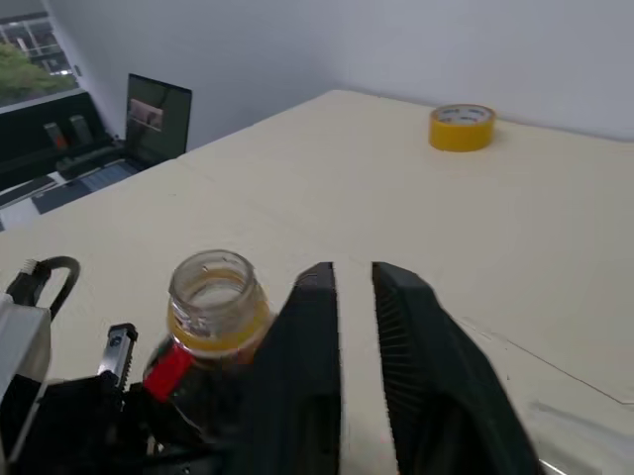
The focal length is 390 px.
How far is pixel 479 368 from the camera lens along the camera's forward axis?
64 mm

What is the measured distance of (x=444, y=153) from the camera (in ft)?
1.78

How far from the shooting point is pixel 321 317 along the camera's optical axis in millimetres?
71

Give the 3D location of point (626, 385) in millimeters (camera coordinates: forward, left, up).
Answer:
(252, -206, -98)

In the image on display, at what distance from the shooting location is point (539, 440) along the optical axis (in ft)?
0.77

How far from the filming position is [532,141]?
1.777ft

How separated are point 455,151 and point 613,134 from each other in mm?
205

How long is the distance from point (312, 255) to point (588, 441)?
0.26 m

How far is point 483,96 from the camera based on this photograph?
0.61 metres

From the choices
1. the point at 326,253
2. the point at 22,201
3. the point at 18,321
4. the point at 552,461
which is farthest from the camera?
the point at 22,201

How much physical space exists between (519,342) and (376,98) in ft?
1.90

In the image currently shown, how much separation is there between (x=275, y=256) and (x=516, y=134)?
40.4cm

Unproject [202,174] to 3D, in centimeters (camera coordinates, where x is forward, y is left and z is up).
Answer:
(59.1, 16.5, 9.4)

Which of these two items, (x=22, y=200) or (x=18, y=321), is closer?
(x=18, y=321)

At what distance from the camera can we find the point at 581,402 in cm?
24.8

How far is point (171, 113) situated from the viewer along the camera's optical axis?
0.90m

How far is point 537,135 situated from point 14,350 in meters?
0.63

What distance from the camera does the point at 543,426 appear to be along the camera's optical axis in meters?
0.24

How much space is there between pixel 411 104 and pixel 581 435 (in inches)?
23.24

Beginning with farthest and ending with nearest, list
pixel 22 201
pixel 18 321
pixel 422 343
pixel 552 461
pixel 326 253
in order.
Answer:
1. pixel 22 201
2. pixel 326 253
3. pixel 552 461
4. pixel 18 321
5. pixel 422 343

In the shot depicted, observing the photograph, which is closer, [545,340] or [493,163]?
[545,340]

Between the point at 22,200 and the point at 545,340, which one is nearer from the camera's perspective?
the point at 545,340

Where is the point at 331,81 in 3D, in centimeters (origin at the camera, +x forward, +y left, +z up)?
(82.3, -4.2, 32.8)
